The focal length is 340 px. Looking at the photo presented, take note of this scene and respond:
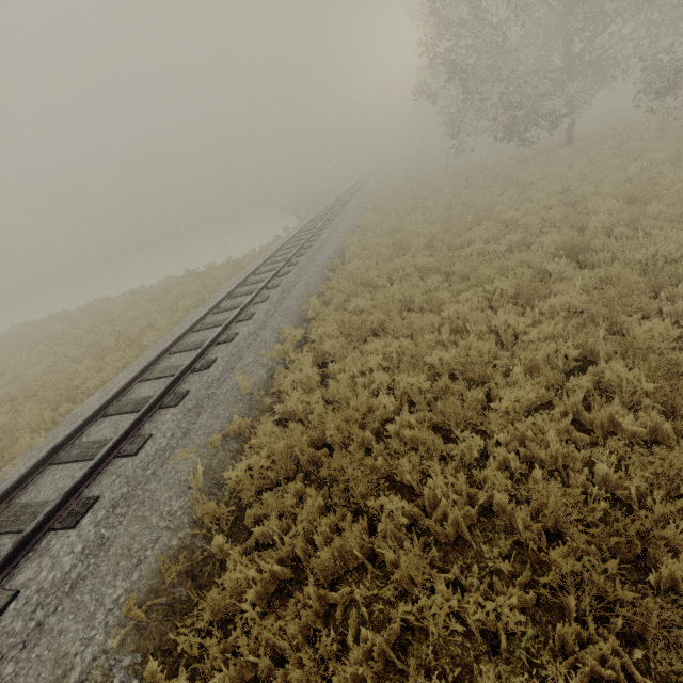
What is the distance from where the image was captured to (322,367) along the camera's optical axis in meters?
7.63

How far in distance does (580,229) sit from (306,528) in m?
10.2

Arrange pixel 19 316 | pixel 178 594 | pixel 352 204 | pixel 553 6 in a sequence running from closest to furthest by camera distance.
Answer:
pixel 178 594
pixel 553 6
pixel 352 204
pixel 19 316

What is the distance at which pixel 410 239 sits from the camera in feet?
42.8

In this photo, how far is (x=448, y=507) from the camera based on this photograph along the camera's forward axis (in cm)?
366

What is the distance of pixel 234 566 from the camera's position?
13.0ft

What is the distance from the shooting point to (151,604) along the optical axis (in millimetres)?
3686

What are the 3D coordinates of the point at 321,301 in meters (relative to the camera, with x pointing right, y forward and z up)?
(-0.57, 9.84, 1.15)

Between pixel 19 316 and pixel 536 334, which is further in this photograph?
pixel 19 316

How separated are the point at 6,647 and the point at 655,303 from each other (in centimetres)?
986

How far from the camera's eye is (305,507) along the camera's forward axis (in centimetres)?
386

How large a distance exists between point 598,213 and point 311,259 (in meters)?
9.66

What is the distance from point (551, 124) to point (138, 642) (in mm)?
22424

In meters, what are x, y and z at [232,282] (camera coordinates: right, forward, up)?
(-4.95, 15.47, 2.68)

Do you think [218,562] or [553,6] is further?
[553,6]

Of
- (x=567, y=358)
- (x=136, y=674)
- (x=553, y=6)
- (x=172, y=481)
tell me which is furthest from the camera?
(x=553, y=6)

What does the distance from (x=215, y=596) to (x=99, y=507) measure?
8.47ft

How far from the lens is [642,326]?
4.85 meters

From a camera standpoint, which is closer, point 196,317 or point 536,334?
point 536,334

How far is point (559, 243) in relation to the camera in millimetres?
8391
